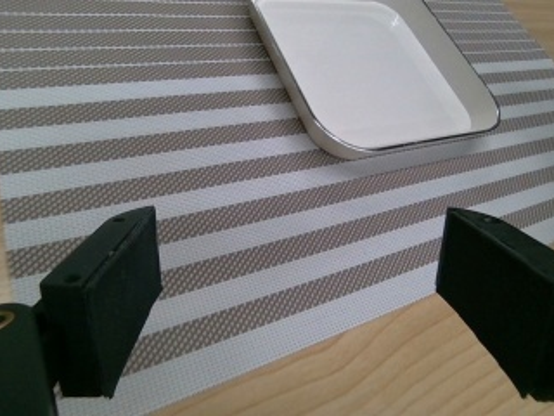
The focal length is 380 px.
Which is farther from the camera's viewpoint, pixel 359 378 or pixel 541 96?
pixel 541 96

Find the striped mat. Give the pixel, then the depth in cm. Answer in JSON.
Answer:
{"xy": [186, 215], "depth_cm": 16.9}

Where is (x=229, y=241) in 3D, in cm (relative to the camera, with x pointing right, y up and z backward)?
(-2.2, -1.5, -17.0)

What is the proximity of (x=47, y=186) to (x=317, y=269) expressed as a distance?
4.87 inches

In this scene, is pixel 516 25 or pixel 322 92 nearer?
pixel 322 92

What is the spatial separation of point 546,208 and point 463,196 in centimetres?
7.1

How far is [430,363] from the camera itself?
176 mm

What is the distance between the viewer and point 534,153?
0.927 feet

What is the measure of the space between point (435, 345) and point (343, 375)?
0.172ft

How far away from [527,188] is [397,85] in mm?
113

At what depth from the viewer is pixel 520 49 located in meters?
0.353

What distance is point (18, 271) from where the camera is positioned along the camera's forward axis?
0.136 m

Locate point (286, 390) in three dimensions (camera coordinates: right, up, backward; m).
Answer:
(0.004, -0.073, -0.150)

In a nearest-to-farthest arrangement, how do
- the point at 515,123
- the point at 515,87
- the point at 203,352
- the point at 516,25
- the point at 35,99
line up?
1. the point at 203,352
2. the point at 35,99
3. the point at 515,123
4. the point at 515,87
5. the point at 516,25

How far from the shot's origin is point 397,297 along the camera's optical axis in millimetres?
187

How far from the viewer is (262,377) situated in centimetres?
14.9

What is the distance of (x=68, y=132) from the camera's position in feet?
0.550

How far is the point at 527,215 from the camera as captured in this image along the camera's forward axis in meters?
0.247
